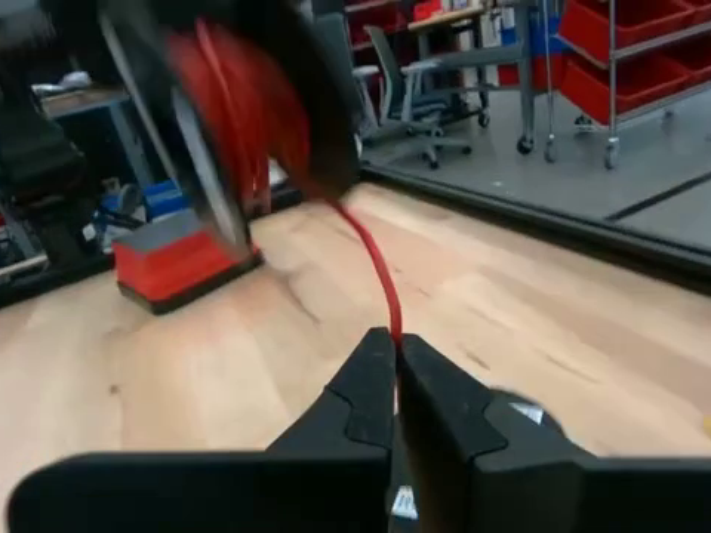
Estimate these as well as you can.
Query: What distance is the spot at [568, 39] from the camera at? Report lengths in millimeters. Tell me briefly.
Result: In this image, the depth of the spot at [568, 39] is roughly 2706 mm.
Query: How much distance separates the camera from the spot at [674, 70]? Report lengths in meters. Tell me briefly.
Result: Looking through the camera, the spot at [674, 70] is about 2.763 m away.
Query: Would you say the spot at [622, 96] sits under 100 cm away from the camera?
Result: No.
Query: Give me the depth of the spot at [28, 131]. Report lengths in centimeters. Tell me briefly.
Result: Looking through the camera, the spot at [28, 131] is about 46.6 cm away.
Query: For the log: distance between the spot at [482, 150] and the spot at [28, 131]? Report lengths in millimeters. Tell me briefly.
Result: Straight-line distance, the spot at [482, 150] to the spot at [28, 131]: 3441 mm.
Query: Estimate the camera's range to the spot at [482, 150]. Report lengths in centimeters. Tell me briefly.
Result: In camera coordinates, the spot at [482, 150] has a depth of 358.2 cm.
